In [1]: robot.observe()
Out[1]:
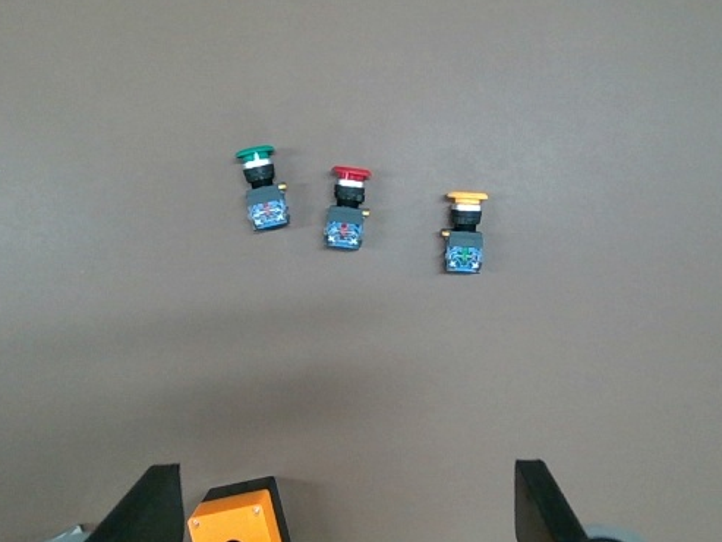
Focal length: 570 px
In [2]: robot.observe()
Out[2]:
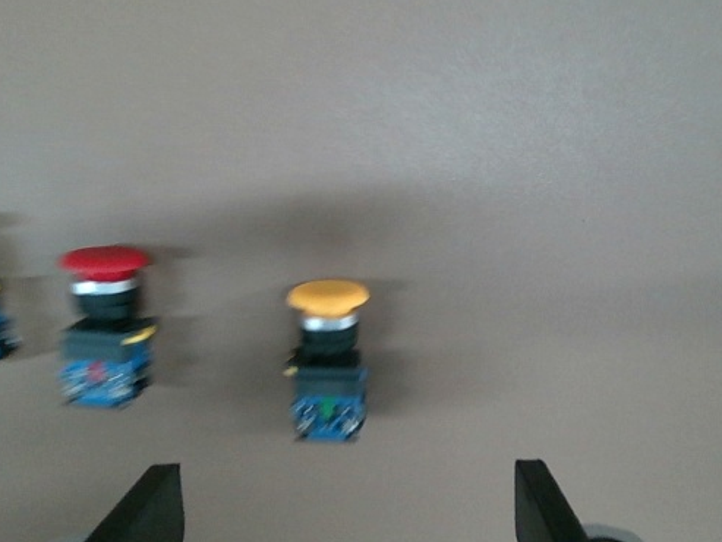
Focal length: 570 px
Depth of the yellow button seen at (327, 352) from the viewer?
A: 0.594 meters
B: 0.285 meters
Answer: B
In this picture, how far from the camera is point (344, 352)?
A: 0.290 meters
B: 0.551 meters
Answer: A
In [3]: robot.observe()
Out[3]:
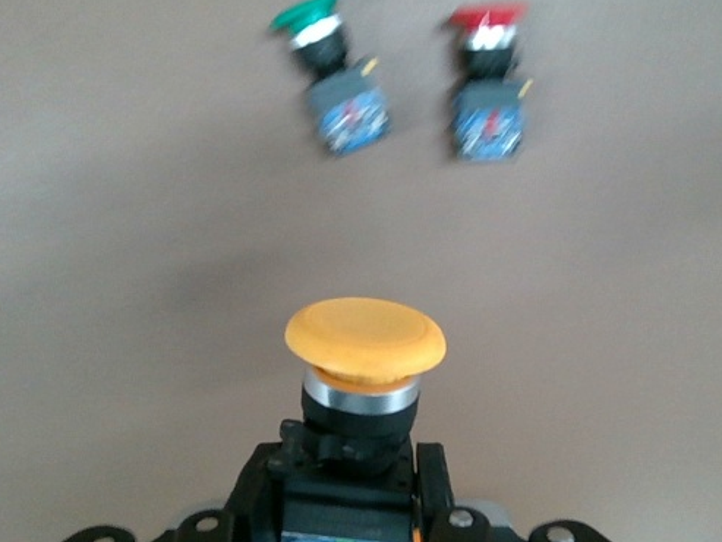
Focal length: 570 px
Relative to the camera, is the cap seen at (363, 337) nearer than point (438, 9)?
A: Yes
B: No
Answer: A
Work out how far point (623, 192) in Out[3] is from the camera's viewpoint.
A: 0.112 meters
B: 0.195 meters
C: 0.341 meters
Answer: C
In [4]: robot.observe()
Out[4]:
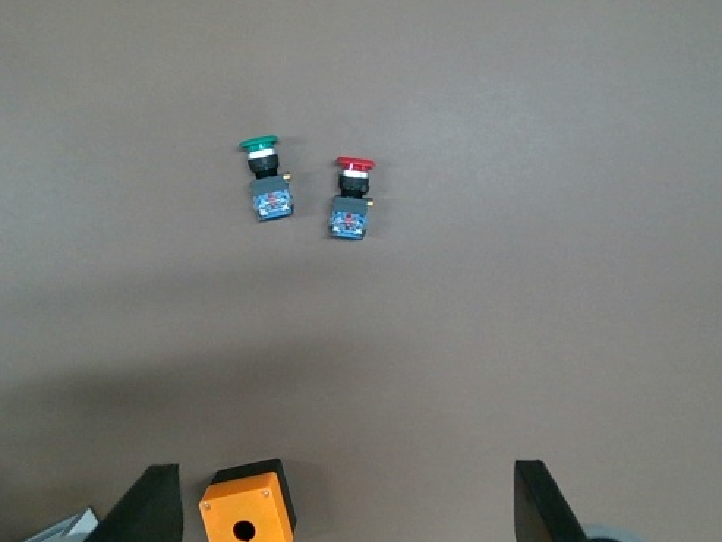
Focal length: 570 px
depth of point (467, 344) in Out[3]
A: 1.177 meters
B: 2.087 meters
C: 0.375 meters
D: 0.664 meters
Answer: C
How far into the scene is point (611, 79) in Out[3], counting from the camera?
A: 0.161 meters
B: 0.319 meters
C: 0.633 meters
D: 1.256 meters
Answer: B
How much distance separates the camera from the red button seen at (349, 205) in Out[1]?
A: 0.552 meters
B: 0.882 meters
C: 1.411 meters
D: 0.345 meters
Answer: A
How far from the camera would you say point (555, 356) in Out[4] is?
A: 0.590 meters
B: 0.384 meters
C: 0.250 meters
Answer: A
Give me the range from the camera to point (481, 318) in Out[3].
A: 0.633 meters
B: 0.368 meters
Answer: B
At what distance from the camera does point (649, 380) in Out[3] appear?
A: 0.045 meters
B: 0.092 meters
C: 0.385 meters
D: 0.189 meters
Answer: C
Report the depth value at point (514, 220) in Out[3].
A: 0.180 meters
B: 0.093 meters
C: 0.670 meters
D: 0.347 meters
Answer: D
